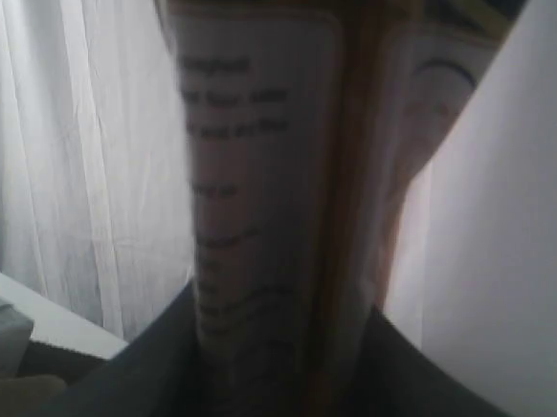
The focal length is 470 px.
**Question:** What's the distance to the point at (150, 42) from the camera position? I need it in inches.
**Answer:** 24.9in

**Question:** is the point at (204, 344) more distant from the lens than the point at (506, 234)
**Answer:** no

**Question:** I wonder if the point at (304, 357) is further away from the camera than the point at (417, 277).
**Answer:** no

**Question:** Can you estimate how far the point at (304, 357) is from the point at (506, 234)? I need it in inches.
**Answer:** 13.9in

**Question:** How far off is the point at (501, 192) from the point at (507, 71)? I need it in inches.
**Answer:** 3.7in

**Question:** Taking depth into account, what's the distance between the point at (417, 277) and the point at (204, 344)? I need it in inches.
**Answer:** 15.5in

